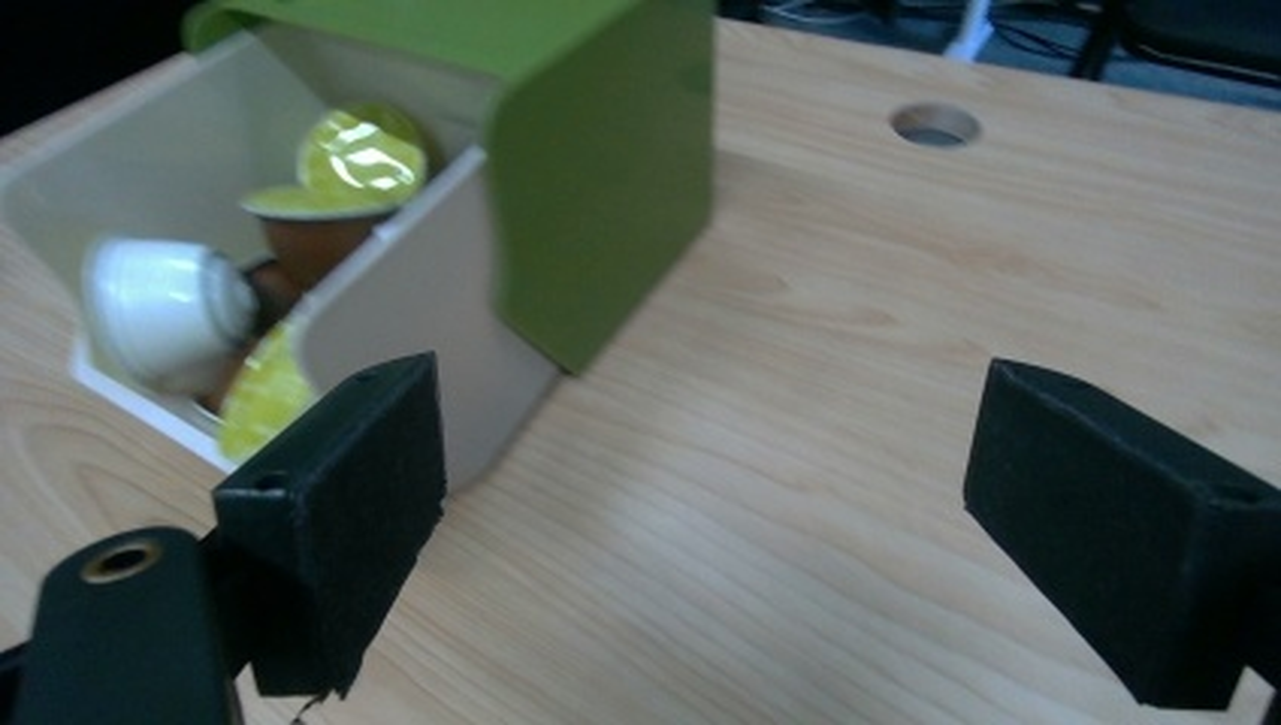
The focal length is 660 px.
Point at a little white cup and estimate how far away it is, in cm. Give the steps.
Location: (170, 306)
Edges: (158, 387), (174, 243)
Span in the image = sqrt((174 - 158)**2 + (387 - 243)**2) = 145 px
Real span ~ 4.8 cm
Distance = focal length * real span / span in the image = 660 * 4.8 / 145 = 21.8 cm
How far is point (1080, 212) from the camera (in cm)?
31.9
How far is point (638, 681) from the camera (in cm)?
19.7
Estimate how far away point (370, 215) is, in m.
0.22
